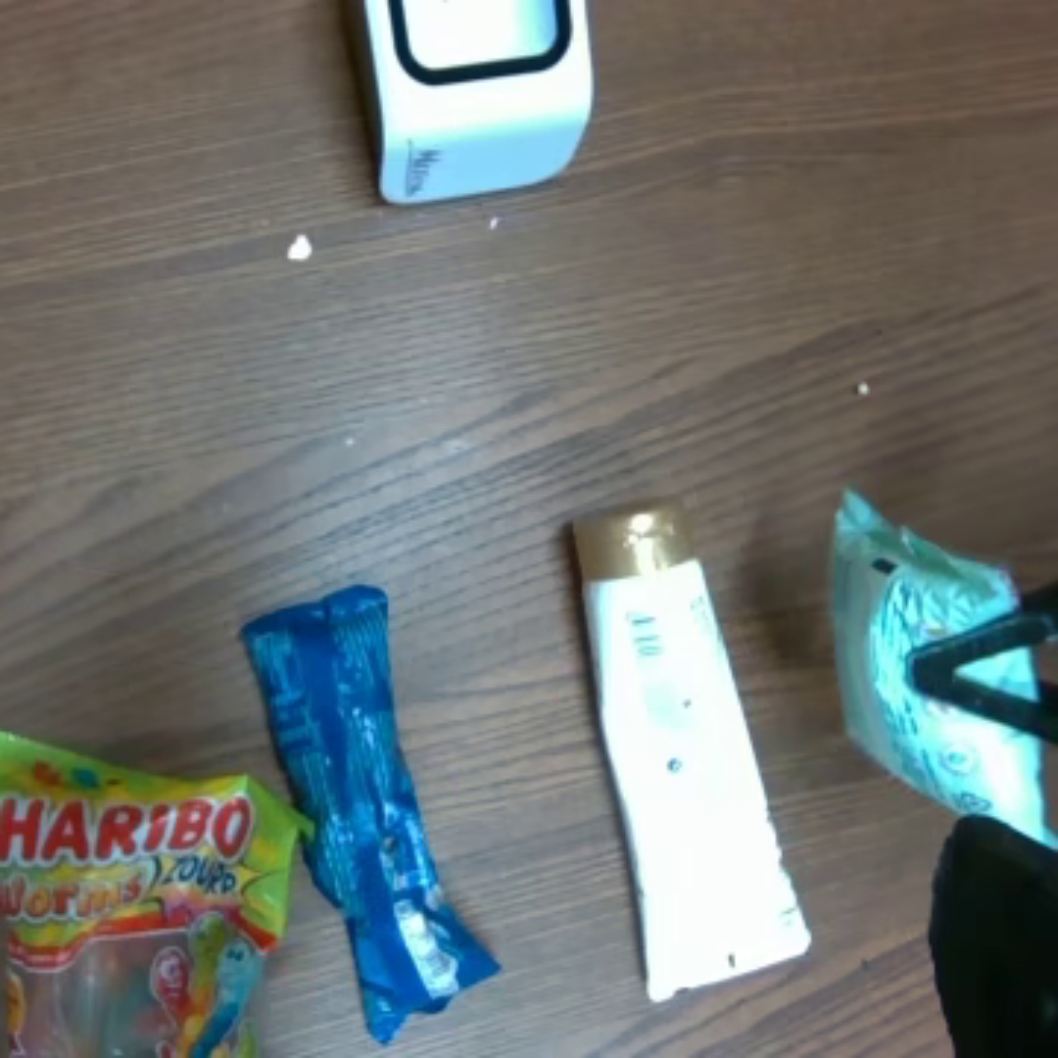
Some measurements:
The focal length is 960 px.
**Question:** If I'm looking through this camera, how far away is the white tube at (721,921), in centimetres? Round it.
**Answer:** Seen from the camera, the white tube at (721,921) lies at a depth of 41 cm.

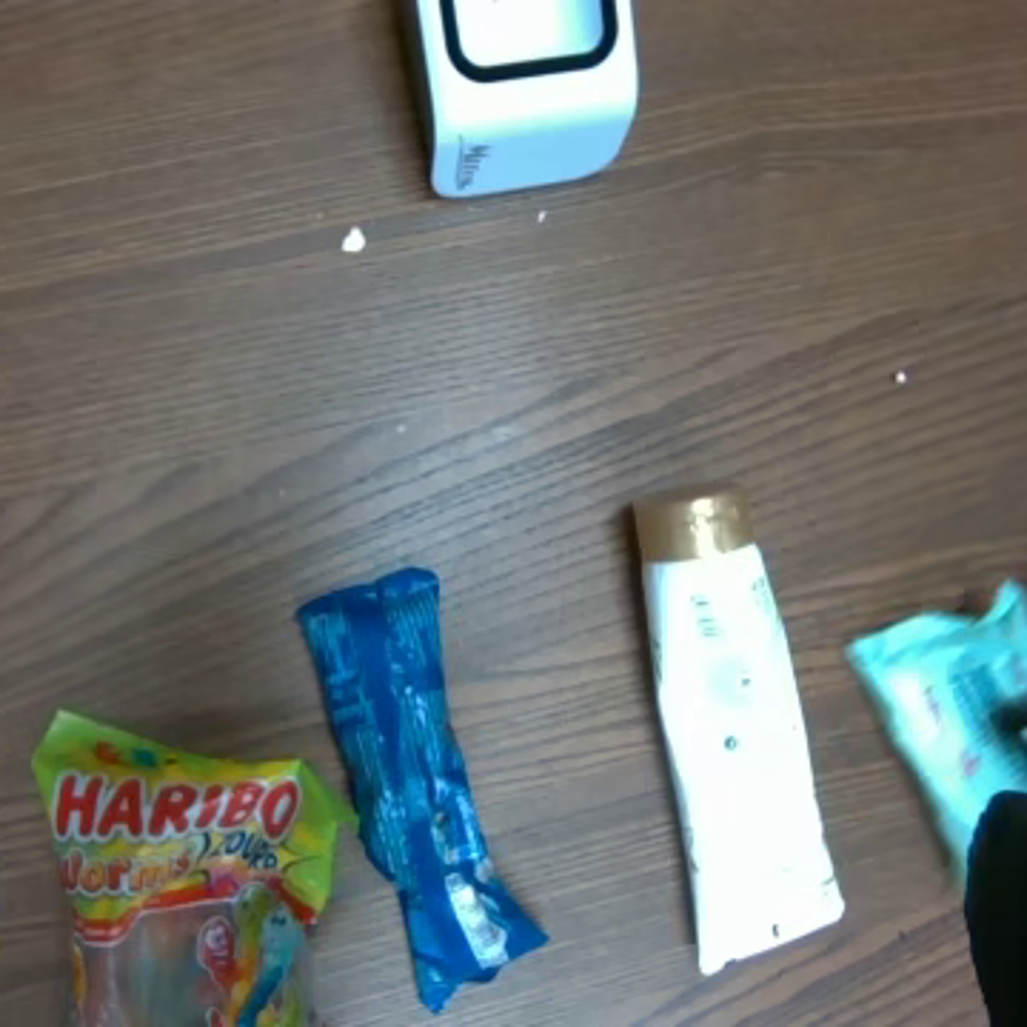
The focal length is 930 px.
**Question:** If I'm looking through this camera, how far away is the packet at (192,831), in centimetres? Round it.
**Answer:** Seen from the camera, the packet at (192,831) lies at a depth of 36 cm.

